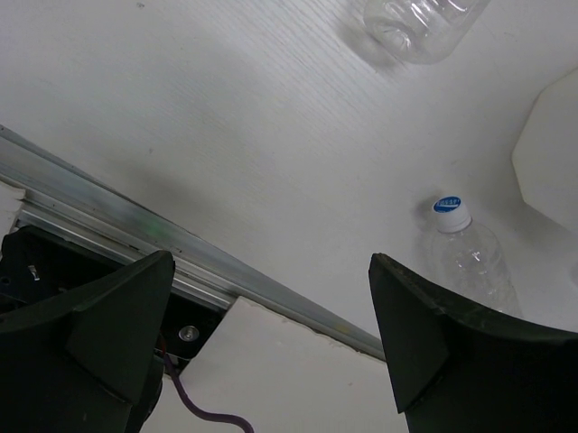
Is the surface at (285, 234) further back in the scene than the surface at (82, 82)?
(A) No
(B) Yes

(B) Yes

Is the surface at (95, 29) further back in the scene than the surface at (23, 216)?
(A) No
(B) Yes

(A) No

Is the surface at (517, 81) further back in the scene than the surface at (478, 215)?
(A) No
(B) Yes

(A) No

